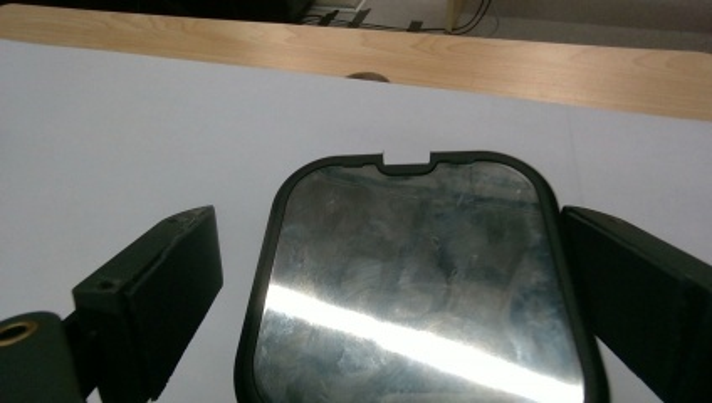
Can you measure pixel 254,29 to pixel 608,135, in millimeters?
It's about 326 mm.

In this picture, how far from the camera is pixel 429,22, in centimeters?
Roughly 152.2 cm.

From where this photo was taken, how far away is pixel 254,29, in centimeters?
Roughly 36.9 cm.

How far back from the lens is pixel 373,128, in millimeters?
238 mm or so.

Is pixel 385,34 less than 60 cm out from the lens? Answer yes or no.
Yes.

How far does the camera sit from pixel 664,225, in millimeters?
I'd estimate 175 mm.

